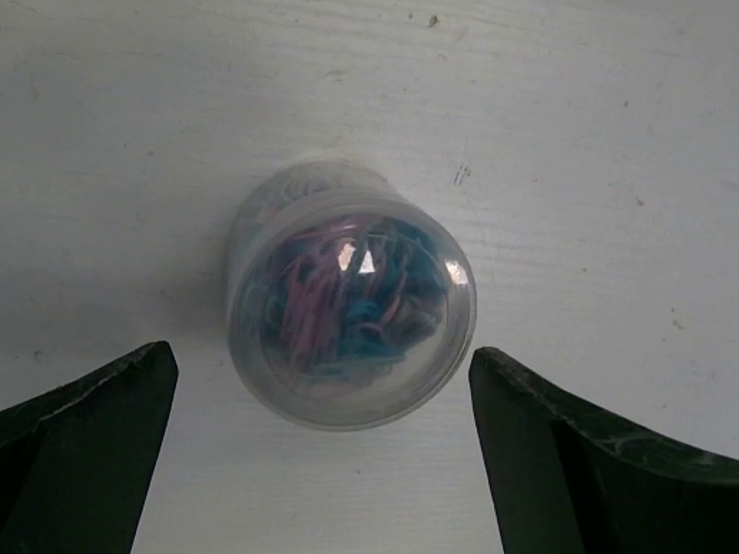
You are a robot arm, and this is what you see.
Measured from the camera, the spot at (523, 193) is 19 centimeters away.
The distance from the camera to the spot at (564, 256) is 20 centimeters.
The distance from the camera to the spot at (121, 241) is 16 centimeters.
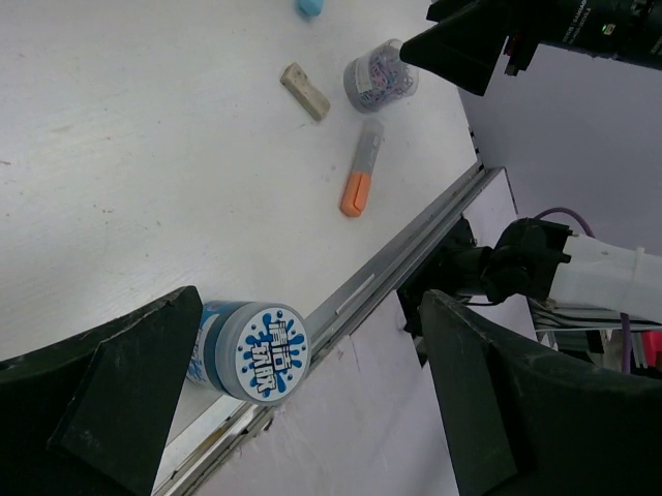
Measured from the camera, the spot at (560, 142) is 64 centimeters away.
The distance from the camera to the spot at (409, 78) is 41 centimeters.
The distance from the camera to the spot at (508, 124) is 67 centimeters.
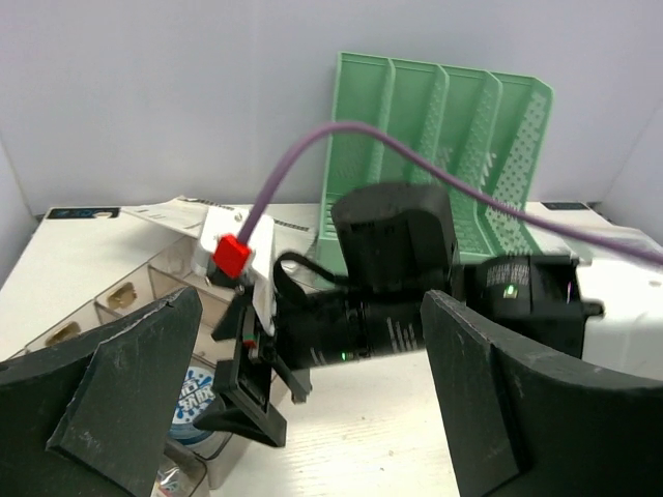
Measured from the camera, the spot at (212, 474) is 35 centimeters away.
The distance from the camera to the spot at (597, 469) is 6 centimeters.
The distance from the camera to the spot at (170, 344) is 13 centimeters.
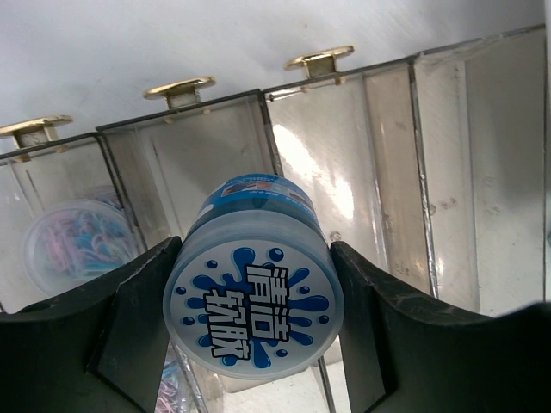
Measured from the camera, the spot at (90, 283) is 9 centimeters away.
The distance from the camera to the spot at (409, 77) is 18 centimeters.
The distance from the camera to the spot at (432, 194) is 26 centimeters.
